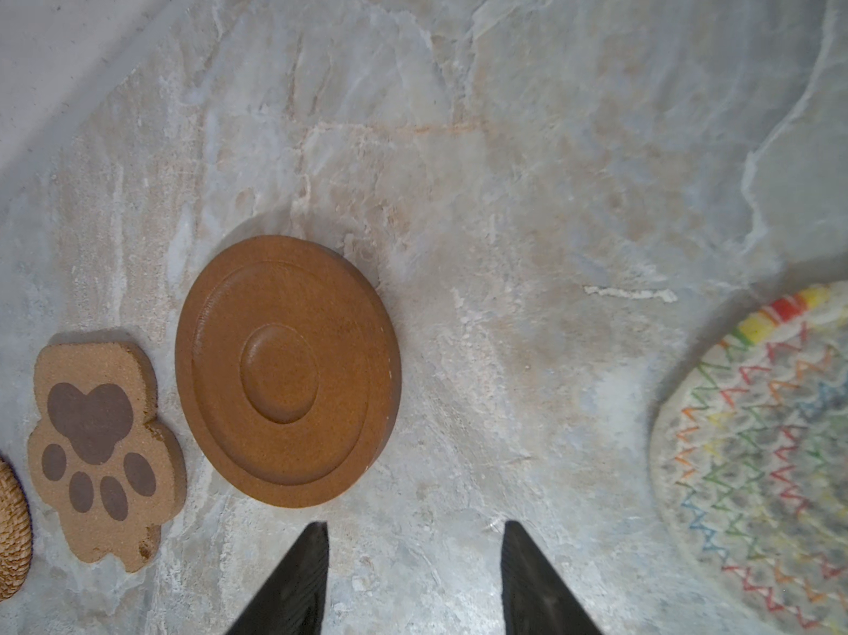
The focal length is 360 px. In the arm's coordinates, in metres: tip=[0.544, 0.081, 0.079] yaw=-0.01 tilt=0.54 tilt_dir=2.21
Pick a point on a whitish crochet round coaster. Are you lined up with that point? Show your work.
Whitish crochet round coaster: pixel (814, 453)
Going straight down, the gripper lands at: (448, 465)
Gap right in the picture: about 0.112 m
Gap up in the picture: about 0.017 m
Picture right, in the arm's axes = (cos(yaw), sin(yaw)) = (cos(-0.01), sin(-0.01)) = (1.000, -0.010)
Picture up, in the arm's axes = (-sin(yaw), cos(yaw)) = (0.010, 1.000)
Move = gap right * picture right + gap up * picture up = 0.112 * (1.000, -0.010) + 0.017 * (0.010, 1.000) = (0.112, 0.016) m
Target = tip + move = (0.544, 0.081) + (0.112, 0.016) = (0.656, 0.097) m
Distance to move = sqrt(0.112^2 + 0.016^2) = 0.113 m
Lined up (within 0.02 m)? 0.113 >= 0.02, so no
